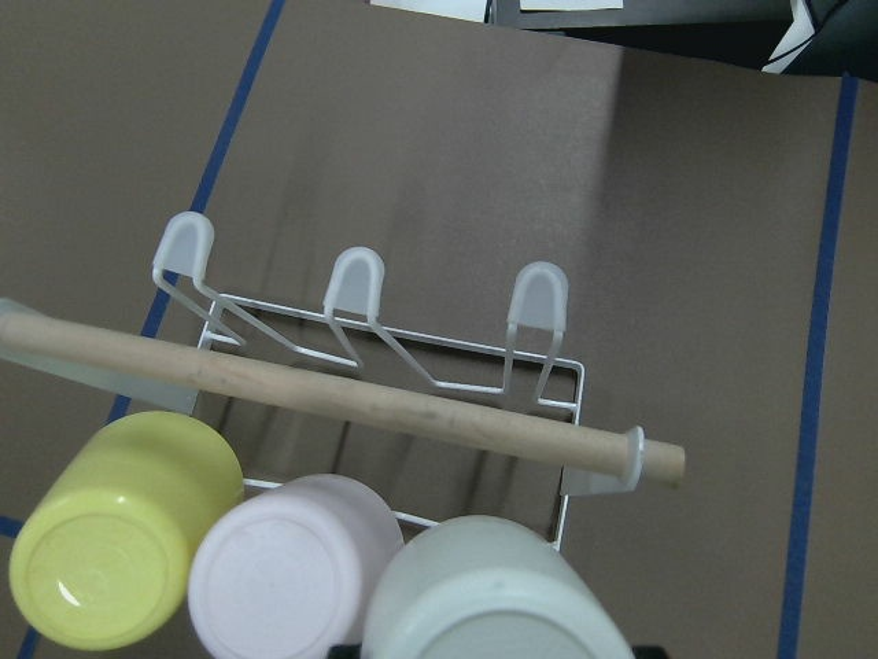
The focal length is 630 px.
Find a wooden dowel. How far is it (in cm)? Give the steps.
Position in the image: (556, 442)
Edge pixels: (308, 413), (316, 372)
Apparent size = sqrt((316 - 308)^2 + (413 - 372)^2) = 42 px
Physical size: about 1.3 cm
Depth = focal length * physical size / apparent size = 630 * 1.3 / 42 = 19.5 cm
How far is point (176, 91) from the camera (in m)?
0.45
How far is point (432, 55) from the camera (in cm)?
44.6
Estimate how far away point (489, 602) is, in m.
0.15
